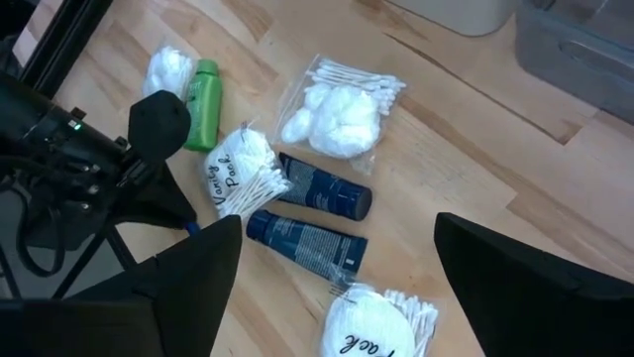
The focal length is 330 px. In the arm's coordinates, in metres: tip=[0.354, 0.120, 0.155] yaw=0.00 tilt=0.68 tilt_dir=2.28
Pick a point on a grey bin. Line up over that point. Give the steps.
Grey bin: at (576, 33)
Where the gripper would land: (427, 228)
Gap right in the picture ≈ 0.089 m
Gap up in the picture ≈ 0.100 m
Picture right, in the arm's axes = (cos(yaw), sin(yaw)) = (cos(0.00), sin(0.00)) = (1.000, 0.000)
Picture up, in the arm's axes = (-sin(yaw), cos(yaw)) = (0.000, 1.000)
Move = gap right × picture right + gap up × picture up = 0.089 × (1.000, 0.000) + 0.100 × (0.000, 1.000) = (0.089, 0.100) m
Target = tip + move = (0.354, 0.120) + (0.089, 0.100) = (0.443, 0.220) m
Length of the move = √(0.089² + 0.100²) = 0.134 m
Lined up to begin with (within 0.02 m)? 0.134 ≥ 0.02, so no
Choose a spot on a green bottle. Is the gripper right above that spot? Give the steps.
Green bottle: at (205, 84)
Where the gripper would land: (427, 228)
Gap right in the picture ≈ -0.209 m
Gap up in the picture ≈ 0.146 m
Picture right, in the arm's axes = (cos(yaw), sin(yaw)) = (cos(0.00), sin(0.00)) = (1.000, 0.000)
Picture up, in the arm's axes = (-sin(yaw), cos(yaw)) = (0.000, 1.000)
Move = gap right × picture right + gap up × picture up = -0.209 × (1.000, 0.000) + 0.146 × (0.000, 1.000) = (-0.209, 0.146) m
Target = tip + move = (0.354, 0.120) + (-0.209, 0.146) = (0.145, 0.266) m
Length of the move = √((-0.209)² + 0.146²) = 0.255 m
Lined up (within 0.02 m)? 0.255 ≥ 0.02, so no
